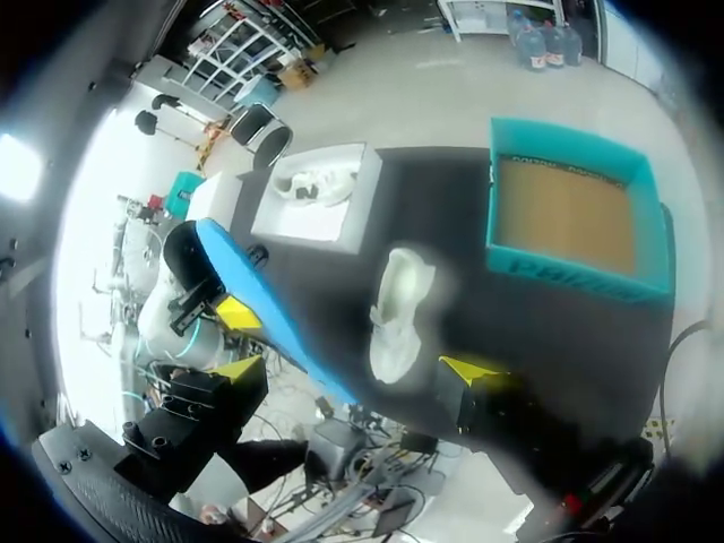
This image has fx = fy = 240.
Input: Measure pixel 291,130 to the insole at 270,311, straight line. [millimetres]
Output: Looks like 1580 millimetres.
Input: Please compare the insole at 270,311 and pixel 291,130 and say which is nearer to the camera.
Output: The insole at 270,311 is closest.
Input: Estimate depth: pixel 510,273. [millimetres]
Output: Looks like 416 millimetres.
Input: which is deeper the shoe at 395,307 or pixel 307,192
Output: Pixel 307,192 is further.
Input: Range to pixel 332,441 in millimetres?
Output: It's about 1026 millimetres away.
